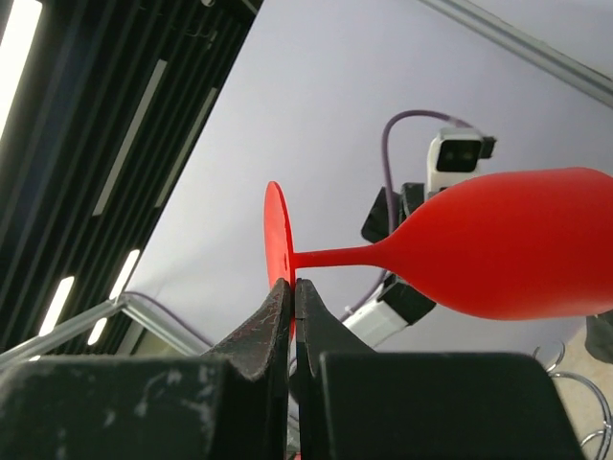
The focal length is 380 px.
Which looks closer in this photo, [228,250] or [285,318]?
[285,318]

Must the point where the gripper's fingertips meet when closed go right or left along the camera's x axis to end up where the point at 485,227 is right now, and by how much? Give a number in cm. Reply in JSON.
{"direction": "right", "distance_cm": 8.1}

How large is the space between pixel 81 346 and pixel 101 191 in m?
1.883

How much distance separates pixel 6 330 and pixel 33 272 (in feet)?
1.527

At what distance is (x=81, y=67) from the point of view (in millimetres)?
1734

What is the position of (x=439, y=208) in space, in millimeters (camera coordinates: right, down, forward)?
(62, -12, 175)

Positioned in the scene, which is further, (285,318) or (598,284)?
(598,284)

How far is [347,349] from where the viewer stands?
79mm

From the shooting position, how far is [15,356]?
2.401 ft

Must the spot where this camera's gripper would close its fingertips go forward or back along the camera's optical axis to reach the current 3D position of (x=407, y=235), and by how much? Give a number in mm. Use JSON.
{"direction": "forward", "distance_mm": 23}

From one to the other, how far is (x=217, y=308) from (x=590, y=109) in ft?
3.089

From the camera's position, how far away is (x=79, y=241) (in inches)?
97.78

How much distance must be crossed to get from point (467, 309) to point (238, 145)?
2.615ft

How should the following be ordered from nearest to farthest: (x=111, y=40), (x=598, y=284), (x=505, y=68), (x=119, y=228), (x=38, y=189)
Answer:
(x=598, y=284)
(x=505, y=68)
(x=111, y=40)
(x=38, y=189)
(x=119, y=228)

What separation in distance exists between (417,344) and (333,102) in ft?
1.949

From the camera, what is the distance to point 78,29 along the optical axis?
161.4cm

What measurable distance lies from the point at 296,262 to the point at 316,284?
770mm

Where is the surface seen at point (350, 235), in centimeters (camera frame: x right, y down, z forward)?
(10.1, 0.5, 87.1)

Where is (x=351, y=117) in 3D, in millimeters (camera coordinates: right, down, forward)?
(100, -253, 818)

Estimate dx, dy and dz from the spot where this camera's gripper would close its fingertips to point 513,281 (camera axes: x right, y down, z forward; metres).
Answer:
(0.091, 0.000, 0.007)

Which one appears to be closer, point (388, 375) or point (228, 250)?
point (388, 375)

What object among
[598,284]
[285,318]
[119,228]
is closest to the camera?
[285,318]

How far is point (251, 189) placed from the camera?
90.5cm

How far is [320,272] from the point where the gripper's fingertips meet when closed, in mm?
763

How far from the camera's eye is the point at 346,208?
861mm

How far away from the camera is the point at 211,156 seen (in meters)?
0.911

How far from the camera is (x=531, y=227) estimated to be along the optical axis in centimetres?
15.7
